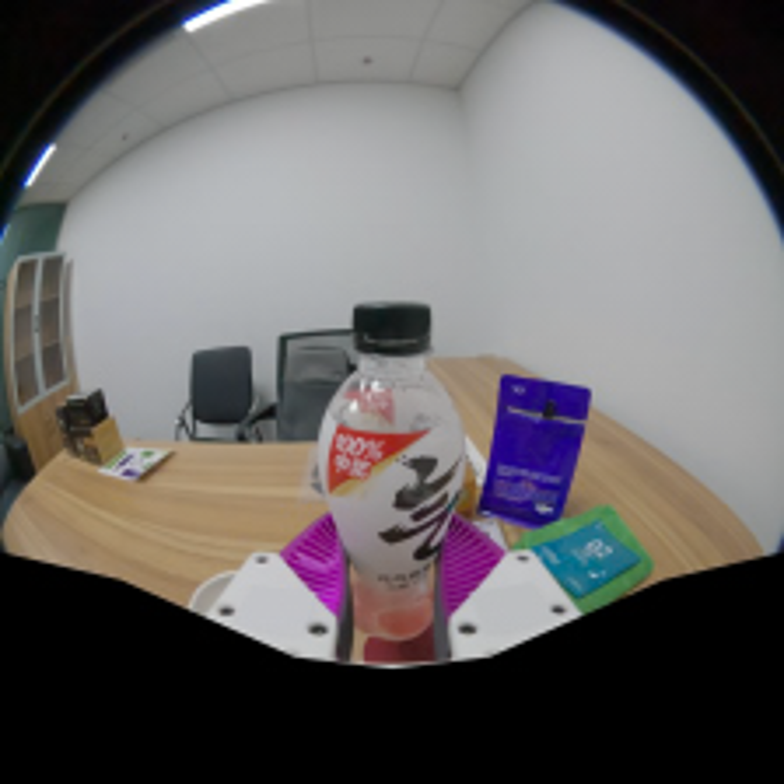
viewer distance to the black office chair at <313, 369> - 116.3 cm
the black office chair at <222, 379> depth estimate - 135.5 cm
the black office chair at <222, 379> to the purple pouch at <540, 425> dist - 144.5 cm
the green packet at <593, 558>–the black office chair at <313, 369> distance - 109.6 cm
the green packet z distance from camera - 24.1 cm
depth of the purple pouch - 34.2 cm
